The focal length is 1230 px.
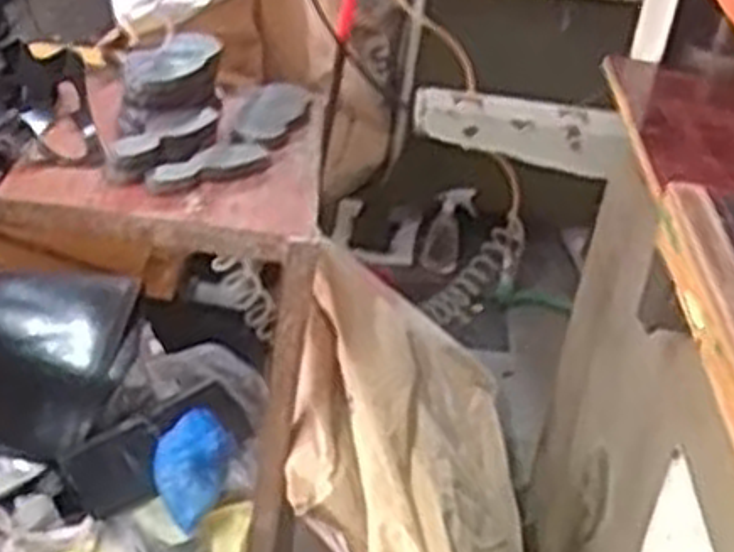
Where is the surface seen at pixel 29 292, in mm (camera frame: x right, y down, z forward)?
(-581, 29, 2096)

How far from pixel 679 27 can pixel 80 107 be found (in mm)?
862

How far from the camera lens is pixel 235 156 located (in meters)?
1.727

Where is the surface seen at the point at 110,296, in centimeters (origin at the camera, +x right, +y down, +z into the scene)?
(-43.4, 3.4, 206.4)

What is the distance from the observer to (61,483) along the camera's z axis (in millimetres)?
1844

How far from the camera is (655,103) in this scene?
1.516 metres

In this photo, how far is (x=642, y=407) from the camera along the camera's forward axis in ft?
5.097

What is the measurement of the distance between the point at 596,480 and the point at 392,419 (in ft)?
0.939

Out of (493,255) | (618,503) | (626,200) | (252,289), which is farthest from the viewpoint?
(493,255)

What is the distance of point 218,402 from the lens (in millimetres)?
2064

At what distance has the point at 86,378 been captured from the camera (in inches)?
75.31

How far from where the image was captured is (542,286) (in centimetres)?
294.6

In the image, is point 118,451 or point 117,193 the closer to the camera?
point 117,193

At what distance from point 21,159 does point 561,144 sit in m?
0.725

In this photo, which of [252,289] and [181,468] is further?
[252,289]

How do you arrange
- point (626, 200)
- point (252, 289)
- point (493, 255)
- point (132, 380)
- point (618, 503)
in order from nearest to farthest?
point (618, 503), point (626, 200), point (132, 380), point (252, 289), point (493, 255)

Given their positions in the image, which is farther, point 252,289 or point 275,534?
point 252,289

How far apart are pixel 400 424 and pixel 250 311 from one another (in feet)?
2.502

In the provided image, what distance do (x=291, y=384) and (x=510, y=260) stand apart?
1.342m

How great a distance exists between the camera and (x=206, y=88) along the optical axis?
181.7cm

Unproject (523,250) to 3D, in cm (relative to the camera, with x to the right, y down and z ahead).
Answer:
(36.6, -5.9, 290.1)

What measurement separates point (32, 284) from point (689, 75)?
1143 millimetres

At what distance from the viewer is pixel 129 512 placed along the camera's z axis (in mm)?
1819
